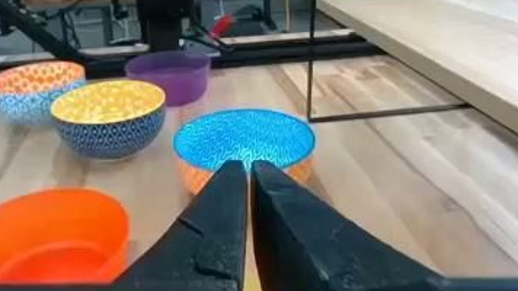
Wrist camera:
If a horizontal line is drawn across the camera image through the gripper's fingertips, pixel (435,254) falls below it.
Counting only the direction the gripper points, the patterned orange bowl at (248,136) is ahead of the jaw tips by 12.0 inches.
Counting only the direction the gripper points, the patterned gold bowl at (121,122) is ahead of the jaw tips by 12.6 inches.
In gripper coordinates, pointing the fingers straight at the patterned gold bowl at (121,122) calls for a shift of 3.7 inches left and 4.5 inches down.
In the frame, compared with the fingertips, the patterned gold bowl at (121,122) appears higher.
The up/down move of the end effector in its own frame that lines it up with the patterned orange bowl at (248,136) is 4.7 inches down.
